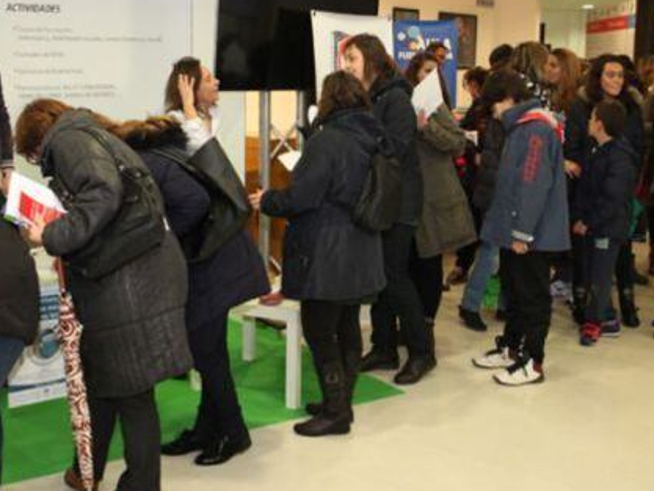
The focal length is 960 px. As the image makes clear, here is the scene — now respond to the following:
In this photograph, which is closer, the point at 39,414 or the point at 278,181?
the point at 39,414

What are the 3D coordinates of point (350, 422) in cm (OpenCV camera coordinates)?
(9, 70, 380)

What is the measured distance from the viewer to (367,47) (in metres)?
3.91

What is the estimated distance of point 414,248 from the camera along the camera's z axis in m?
4.72

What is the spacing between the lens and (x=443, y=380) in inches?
175

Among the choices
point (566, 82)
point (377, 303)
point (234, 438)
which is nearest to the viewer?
point (234, 438)

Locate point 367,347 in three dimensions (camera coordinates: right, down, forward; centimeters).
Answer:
(21, 52, 493)

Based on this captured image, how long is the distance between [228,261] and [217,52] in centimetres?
152

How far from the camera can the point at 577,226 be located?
5.08 meters

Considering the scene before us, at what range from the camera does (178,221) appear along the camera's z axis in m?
3.11

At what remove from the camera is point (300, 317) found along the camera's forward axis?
3.98 m

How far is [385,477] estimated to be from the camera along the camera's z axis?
11.1 ft

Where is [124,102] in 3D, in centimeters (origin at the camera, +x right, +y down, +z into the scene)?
(-109, -77, 514)

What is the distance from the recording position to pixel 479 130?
5.54 metres

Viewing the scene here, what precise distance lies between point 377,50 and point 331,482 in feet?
5.66

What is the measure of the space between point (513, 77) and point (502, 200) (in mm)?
550

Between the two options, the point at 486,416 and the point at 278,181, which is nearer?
the point at 486,416

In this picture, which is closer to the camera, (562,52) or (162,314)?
(162,314)

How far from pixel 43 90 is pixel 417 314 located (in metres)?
2.20

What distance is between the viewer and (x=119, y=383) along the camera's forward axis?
2782 millimetres

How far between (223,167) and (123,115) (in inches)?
86.7

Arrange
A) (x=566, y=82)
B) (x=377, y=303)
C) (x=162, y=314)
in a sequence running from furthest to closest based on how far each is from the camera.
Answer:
(x=566, y=82) → (x=377, y=303) → (x=162, y=314)

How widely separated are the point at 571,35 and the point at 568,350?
2356 centimetres
